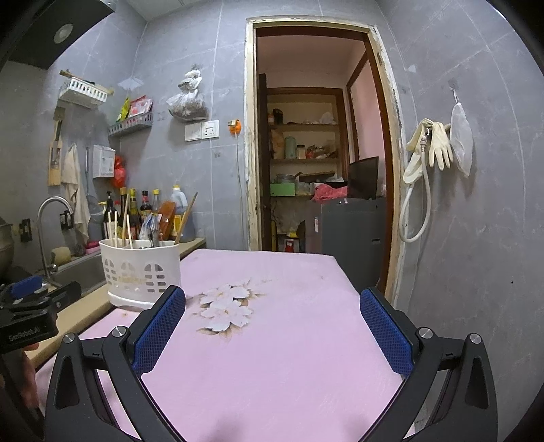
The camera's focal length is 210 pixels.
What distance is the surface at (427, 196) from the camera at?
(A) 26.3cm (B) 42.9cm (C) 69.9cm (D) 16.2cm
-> C
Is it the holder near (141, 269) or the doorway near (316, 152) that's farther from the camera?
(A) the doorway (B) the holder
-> A
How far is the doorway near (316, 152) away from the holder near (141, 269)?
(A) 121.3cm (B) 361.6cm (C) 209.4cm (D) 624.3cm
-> C
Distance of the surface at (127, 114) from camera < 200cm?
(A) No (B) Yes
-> B
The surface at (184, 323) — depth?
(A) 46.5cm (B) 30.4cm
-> B
